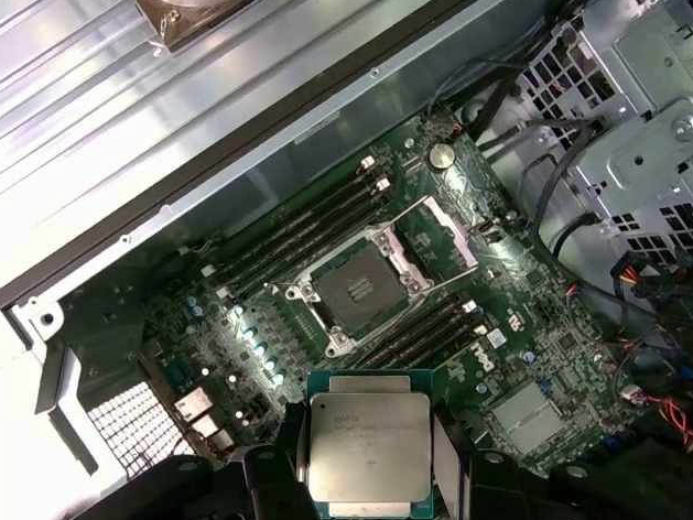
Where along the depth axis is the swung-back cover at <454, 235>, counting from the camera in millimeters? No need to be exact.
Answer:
299 mm.
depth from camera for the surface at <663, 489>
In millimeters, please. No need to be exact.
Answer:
280 mm.
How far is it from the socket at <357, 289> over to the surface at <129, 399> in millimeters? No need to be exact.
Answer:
176 mm.
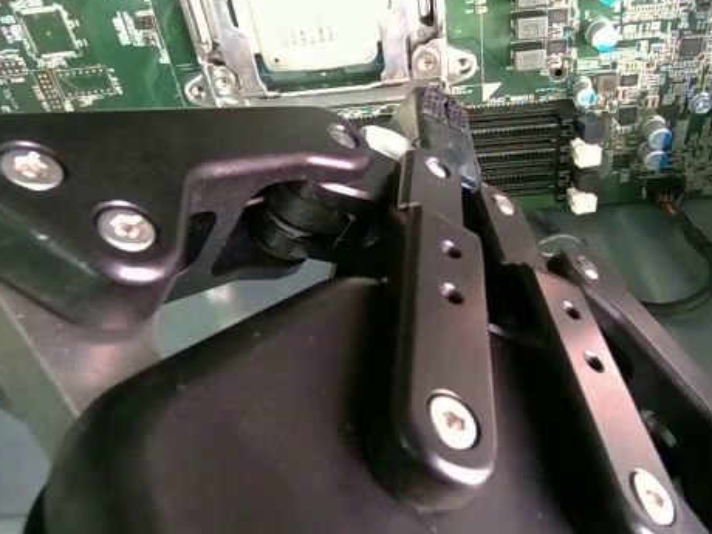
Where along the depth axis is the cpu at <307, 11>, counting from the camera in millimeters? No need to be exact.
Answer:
190 mm.
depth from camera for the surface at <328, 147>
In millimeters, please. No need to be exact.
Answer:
114 mm.
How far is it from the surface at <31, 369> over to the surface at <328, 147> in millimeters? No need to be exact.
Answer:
63 mm.
